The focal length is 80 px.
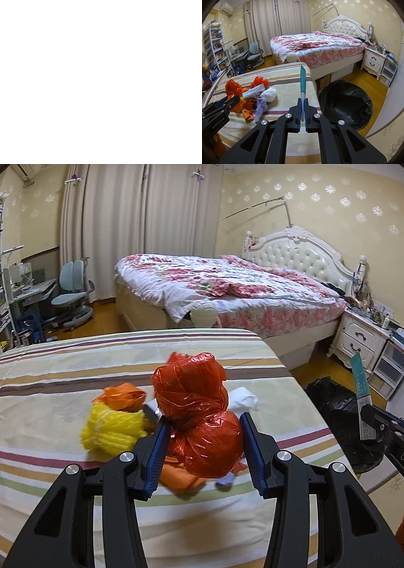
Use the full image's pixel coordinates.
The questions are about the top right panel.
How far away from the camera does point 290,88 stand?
0.281 m

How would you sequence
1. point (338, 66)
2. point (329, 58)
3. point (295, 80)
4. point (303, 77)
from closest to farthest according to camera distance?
point (303, 77)
point (295, 80)
point (329, 58)
point (338, 66)

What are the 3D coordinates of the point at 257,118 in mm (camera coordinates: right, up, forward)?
(-129, -105, 173)

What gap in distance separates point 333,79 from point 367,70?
1.084 meters

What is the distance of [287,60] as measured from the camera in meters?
0.624

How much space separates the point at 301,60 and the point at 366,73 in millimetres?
1557

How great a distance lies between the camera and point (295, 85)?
29.5cm

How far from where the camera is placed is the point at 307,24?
2.603 metres

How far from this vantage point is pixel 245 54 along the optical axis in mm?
1745

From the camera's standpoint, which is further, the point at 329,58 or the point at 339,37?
the point at 339,37

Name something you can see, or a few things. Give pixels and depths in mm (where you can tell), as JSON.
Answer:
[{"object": "black bag", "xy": [344, 102], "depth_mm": 376}, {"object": "desk chair", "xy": [256, 55], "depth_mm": 1965}, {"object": "white nightstand", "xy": [374, 60]}, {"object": "flat teal-and-white package", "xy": [303, 82], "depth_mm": 130}]

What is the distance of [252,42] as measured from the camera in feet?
6.729

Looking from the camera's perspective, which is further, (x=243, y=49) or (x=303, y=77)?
(x=243, y=49)

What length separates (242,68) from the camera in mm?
1566

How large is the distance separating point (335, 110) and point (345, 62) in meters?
0.941

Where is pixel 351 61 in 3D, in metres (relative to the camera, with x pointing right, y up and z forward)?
(0.841, 0.343, 1.143)

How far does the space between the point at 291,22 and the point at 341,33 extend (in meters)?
1.824

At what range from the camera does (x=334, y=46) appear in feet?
2.783
